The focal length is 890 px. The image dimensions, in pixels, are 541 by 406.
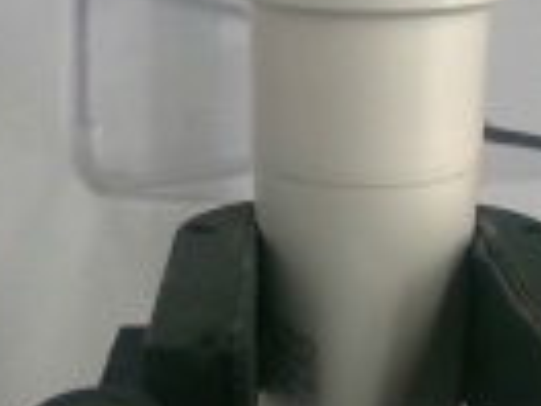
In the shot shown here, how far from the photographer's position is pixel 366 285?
0.091 m

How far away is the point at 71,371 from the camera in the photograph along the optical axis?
16.5cm

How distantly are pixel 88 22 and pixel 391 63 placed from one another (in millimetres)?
105

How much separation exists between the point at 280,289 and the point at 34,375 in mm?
80

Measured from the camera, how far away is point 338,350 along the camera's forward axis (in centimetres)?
9.3

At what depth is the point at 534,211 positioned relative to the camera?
0.286 m

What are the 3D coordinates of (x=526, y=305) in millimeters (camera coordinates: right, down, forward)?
(24, 9, 82)

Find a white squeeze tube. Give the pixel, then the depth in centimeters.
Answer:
(366, 334), 9.2 centimeters

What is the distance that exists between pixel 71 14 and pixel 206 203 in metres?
0.047

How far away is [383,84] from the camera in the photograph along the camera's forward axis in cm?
8.5

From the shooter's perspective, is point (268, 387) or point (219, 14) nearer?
point (268, 387)

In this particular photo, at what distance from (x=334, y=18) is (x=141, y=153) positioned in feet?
0.338

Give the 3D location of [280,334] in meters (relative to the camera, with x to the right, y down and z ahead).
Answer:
(0.001, 0.014, 0.098)

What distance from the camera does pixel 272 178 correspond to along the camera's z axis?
0.306 ft

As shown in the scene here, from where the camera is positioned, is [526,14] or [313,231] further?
[526,14]

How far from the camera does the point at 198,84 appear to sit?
195 mm

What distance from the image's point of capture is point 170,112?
18.8 centimetres
